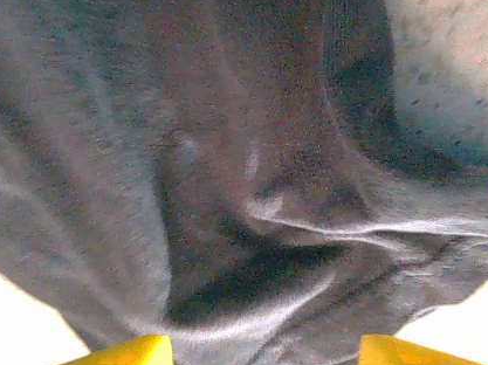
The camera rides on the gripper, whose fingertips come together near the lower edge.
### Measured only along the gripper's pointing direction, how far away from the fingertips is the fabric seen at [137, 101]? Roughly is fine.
0.08 meters.

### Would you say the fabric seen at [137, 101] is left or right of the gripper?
Left.

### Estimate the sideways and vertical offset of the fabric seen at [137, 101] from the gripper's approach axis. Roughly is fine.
Left by 0.04 meters / up by 0.03 meters.

